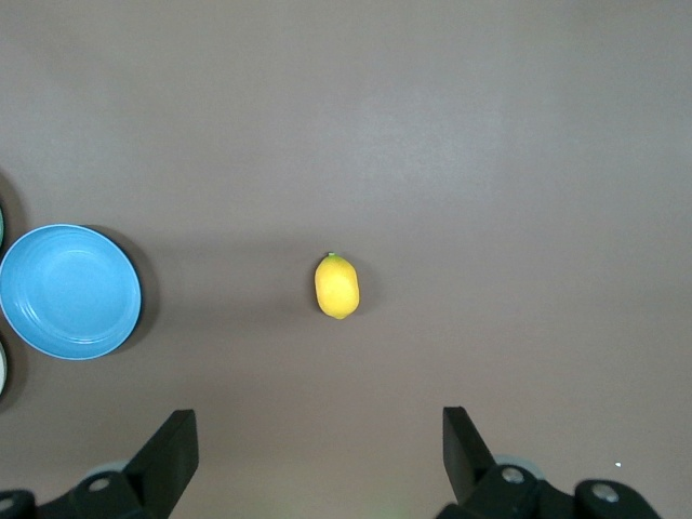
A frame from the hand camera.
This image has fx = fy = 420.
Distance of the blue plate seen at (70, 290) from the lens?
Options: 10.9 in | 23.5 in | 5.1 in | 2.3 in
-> 23.5 in
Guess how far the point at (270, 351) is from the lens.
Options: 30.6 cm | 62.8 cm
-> 62.8 cm
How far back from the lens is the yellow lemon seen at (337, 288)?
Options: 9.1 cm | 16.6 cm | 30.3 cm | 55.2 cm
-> 55.2 cm
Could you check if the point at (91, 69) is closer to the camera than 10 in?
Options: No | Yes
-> No
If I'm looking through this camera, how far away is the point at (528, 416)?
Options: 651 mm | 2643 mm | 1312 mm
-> 651 mm
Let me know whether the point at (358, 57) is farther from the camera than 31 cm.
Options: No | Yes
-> Yes
